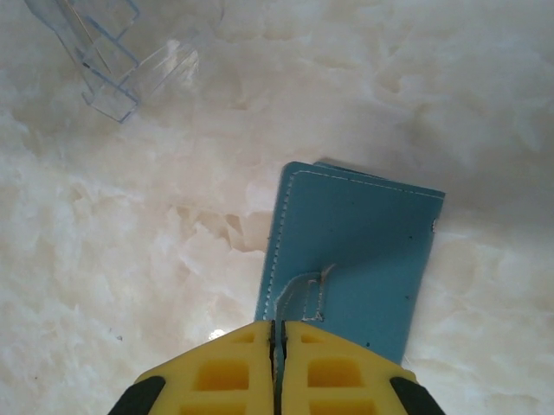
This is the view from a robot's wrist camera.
The spot at pixel (250, 314) is at a depth of 20.3 cm.
The spot at pixel (80, 181) is at a depth of 25.1 cm.
The spot at pixel (386, 72) is at a depth of 17.8 cm.
The spot at pixel (489, 187) is at a depth of 16.1 cm.
